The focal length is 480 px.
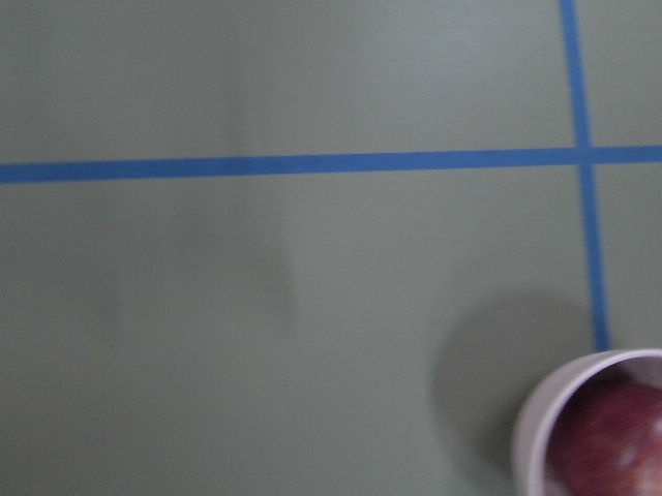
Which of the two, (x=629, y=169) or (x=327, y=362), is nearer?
(x=327, y=362)

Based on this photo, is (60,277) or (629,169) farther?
(629,169)

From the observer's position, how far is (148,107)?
0.25 m

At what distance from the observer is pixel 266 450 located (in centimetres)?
25.5

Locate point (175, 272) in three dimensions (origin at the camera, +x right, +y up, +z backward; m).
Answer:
(-0.082, -0.012, -0.252)

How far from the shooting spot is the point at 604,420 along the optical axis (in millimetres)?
224

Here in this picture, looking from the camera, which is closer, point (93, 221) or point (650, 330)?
point (93, 221)

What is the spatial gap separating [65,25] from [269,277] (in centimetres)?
16.9

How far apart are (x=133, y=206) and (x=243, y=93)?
83 mm

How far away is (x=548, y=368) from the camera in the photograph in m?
0.27

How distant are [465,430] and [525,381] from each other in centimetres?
4.3

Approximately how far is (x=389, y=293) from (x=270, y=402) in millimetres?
86

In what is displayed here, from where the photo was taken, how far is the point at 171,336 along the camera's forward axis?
251 millimetres

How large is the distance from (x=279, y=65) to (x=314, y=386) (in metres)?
0.17

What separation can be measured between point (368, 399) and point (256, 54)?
0.20 m

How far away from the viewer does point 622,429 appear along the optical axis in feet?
0.71

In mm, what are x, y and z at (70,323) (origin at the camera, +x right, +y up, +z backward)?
(-134, -38, -246)

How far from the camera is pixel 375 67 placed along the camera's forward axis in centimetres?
26.4

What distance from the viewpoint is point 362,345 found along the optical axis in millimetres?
261

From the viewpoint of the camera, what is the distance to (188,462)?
0.25 m

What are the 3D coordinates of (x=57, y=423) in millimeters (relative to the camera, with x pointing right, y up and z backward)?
(-140, -89, -245)
